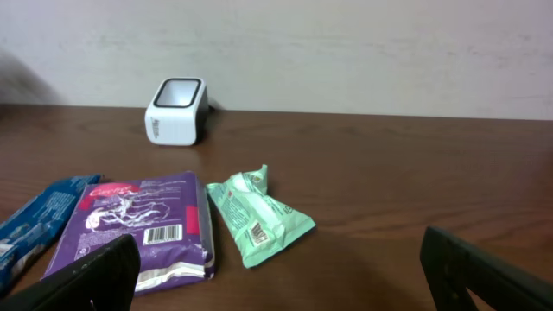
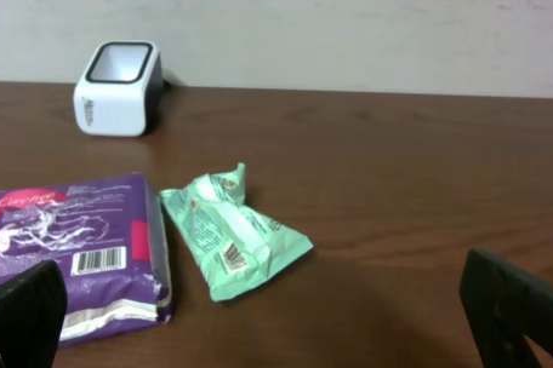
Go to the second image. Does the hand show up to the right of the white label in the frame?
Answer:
Yes.
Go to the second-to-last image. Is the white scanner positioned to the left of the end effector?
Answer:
Yes.
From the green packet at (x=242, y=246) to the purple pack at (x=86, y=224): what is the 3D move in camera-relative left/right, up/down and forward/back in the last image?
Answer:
Left by 10.6 cm; up by 1.9 cm; back by 1.8 cm.
